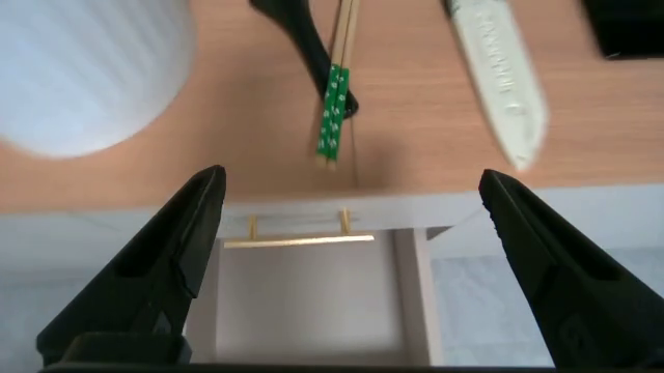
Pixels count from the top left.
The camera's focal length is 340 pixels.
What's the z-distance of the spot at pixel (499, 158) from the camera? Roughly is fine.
23 cm.
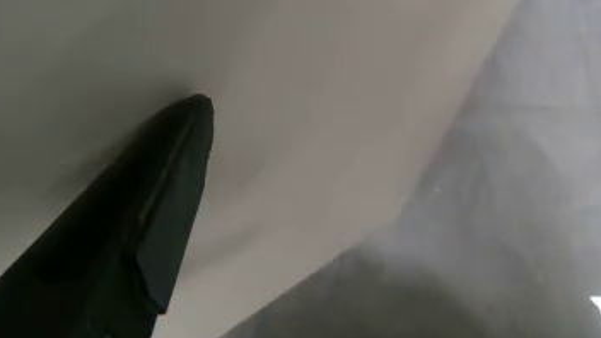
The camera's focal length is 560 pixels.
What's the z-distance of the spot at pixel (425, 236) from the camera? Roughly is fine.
69 cm.
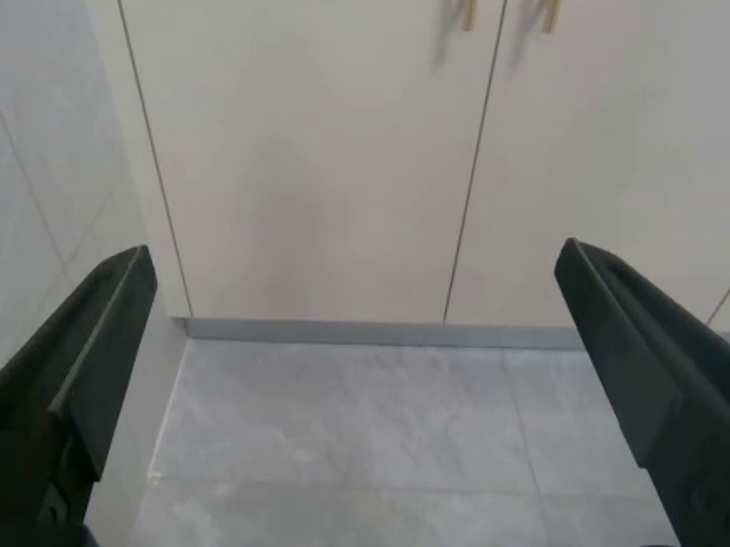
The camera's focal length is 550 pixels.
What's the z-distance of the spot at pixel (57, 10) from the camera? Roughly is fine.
42 cm.
